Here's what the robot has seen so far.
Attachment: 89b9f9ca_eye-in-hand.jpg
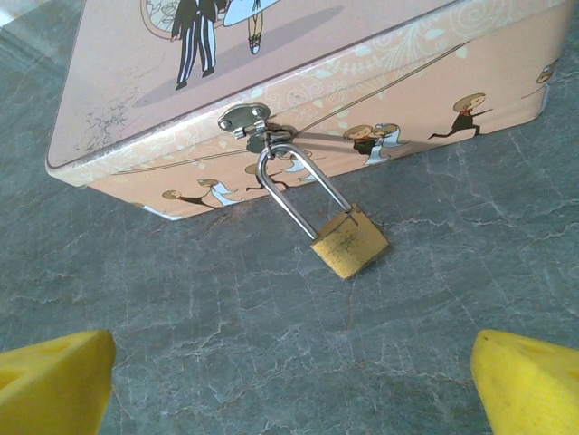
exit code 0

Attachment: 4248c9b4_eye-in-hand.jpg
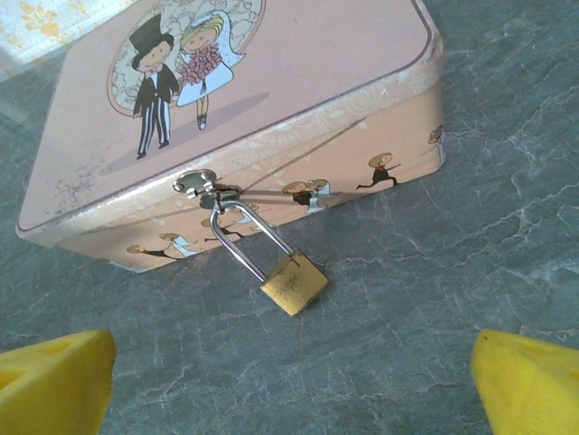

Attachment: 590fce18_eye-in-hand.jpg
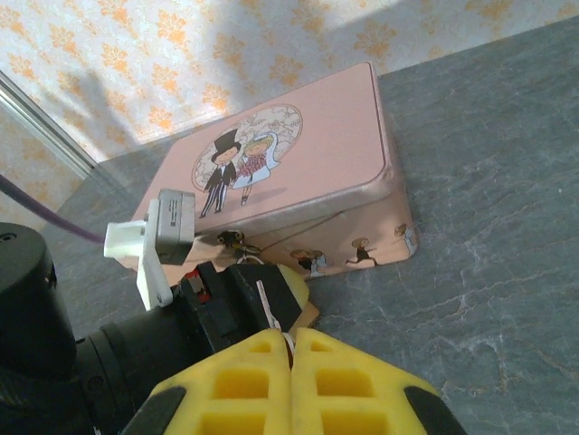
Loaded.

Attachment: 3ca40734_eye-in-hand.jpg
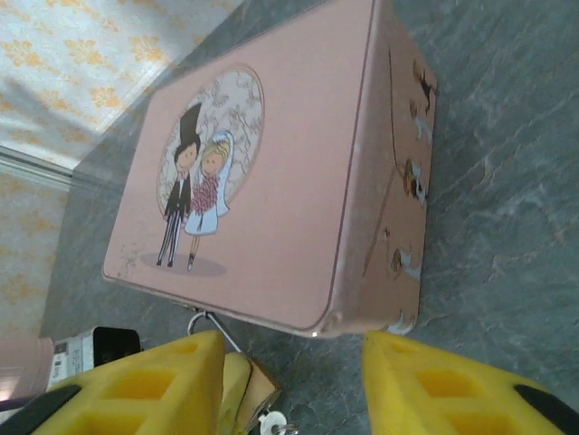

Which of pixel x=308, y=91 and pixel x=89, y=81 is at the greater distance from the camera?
Pixel x=89, y=81 lies farther out.
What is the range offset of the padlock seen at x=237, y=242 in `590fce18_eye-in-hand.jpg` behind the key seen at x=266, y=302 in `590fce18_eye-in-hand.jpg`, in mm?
The padlock seen at x=237, y=242 in `590fce18_eye-in-hand.jpg` sits 53 millimeters further back.
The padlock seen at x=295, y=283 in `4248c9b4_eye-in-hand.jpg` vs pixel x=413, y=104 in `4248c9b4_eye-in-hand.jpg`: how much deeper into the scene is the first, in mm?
That's about 41 millimeters.
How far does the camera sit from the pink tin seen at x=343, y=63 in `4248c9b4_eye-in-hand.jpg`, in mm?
I'd estimate 148 millimeters.
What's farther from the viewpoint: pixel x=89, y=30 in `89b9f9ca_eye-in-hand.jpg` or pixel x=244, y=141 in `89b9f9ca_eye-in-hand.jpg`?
Pixel x=89, y=30 in `89b9f9ca_eye-in-hand.jpg`, I'd say.
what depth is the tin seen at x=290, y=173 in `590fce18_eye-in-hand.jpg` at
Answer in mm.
About 263 millimeters.
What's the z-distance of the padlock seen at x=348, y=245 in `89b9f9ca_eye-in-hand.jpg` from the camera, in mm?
Roughly 168 millimeters from the viewpoint.
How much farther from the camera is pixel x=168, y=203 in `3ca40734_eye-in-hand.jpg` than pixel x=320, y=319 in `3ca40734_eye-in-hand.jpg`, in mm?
The gap is 112 millimeters.
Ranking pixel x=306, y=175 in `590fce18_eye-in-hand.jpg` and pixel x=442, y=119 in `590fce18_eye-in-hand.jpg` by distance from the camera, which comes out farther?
Pixel x=442, y=119 in `590fce18_eye-in-hand.jpg` is further.
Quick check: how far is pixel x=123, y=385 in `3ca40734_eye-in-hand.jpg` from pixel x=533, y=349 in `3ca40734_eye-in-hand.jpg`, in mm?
roughly 176 millimeters
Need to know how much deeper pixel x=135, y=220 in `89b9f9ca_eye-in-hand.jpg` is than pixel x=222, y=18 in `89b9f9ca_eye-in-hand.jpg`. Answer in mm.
115 millimeters, approximately.
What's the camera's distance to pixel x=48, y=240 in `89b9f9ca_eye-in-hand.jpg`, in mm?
Around 318 millimeters.
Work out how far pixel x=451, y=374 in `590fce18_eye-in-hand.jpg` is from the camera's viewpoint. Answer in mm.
Close to 205 millimeters.
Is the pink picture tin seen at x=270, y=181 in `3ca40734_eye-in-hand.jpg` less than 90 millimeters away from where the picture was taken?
No.
